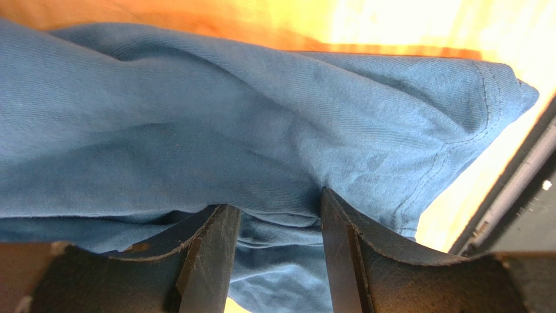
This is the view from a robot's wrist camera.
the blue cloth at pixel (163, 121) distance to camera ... 11.5 centimetres.
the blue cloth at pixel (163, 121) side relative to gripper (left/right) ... Left.
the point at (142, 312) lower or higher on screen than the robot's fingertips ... Lower.
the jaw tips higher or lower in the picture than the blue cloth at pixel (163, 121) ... Lower.
